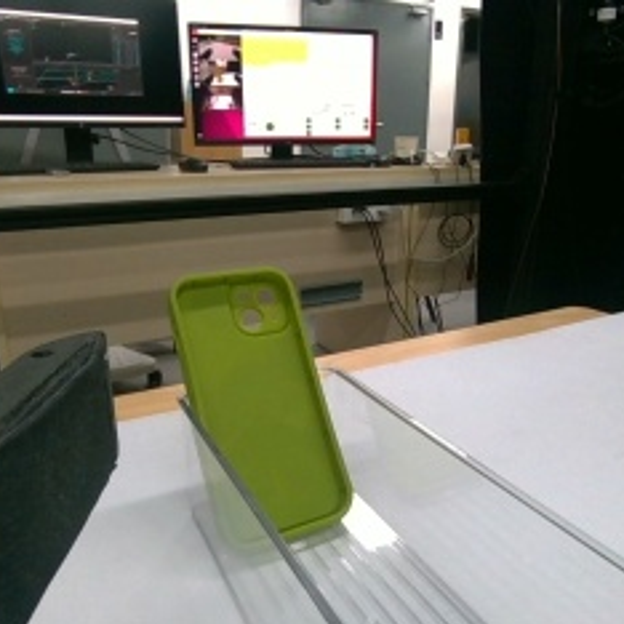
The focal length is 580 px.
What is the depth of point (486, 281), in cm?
169.8
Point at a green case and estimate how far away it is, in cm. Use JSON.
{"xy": [254, 393], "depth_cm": 33.0}
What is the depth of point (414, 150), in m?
2.092
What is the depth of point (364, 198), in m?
1.330
